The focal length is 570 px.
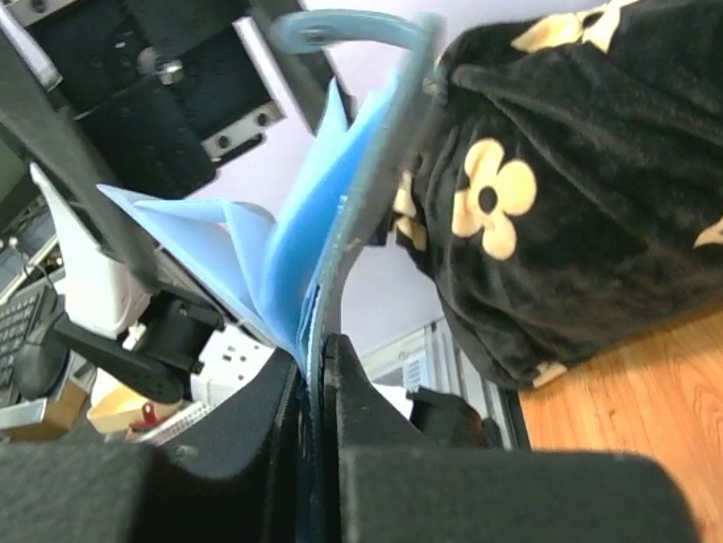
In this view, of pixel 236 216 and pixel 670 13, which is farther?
pixel 670 13

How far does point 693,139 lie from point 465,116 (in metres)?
0.198

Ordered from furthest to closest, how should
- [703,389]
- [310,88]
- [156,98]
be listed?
[703,389]
[156,98]
[310,88]

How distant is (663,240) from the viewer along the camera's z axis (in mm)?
484

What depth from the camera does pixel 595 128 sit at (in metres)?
0.475

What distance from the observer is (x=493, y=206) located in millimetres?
541

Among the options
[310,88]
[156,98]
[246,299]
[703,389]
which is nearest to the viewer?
[246,299]

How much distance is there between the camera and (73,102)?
222 millimetres

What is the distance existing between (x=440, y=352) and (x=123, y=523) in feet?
2.485

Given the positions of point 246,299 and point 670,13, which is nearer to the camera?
point 246,299

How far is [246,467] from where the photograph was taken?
0.062 meters

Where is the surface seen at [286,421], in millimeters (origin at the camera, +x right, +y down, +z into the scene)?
(-12, 24, 89)

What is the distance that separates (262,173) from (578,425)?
45.4cm

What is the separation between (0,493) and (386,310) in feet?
2.617

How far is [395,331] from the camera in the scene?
84.9 cm

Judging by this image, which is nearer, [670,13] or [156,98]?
[156,98]

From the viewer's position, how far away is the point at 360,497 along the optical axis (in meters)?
0.032

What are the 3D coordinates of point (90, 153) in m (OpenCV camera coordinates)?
(-0.095, -0.041, 0.195)

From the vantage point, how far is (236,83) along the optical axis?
0.791ft

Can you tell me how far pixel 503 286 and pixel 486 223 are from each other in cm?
6.7

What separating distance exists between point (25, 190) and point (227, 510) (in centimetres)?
64.5

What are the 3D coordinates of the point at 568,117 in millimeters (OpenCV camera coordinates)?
(176, -131, 488)

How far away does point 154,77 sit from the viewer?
22.4 centimetres
